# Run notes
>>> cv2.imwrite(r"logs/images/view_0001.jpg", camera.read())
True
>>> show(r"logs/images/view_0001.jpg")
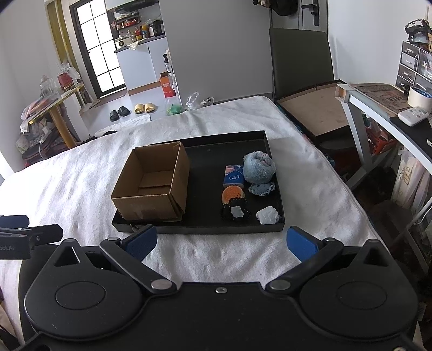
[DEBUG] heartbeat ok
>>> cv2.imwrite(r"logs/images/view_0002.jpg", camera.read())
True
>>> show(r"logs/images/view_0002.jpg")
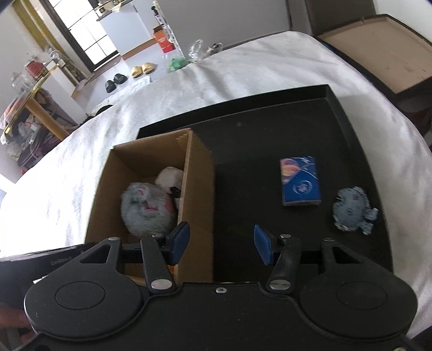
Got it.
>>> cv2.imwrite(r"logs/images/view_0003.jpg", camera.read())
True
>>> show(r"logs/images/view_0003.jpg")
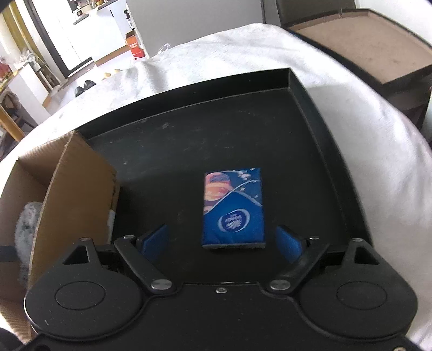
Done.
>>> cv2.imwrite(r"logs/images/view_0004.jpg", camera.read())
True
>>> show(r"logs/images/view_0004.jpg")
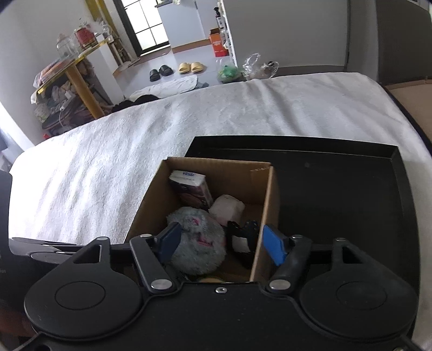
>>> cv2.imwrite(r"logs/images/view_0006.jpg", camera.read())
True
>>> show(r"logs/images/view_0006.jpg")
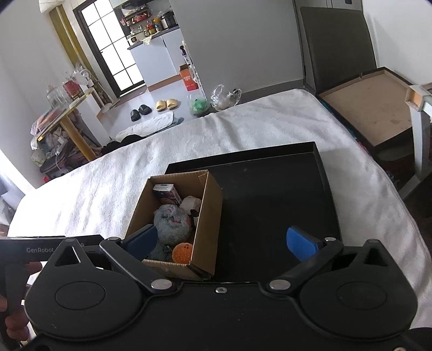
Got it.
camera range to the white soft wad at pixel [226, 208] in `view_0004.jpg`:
26.2 cm
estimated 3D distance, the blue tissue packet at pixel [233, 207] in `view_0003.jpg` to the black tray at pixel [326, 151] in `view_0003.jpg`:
10.7 cm
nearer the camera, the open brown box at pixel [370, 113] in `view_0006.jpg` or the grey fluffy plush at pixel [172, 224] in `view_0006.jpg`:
the grey fluffy plush
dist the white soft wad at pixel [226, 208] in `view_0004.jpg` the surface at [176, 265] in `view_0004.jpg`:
9.8 cm
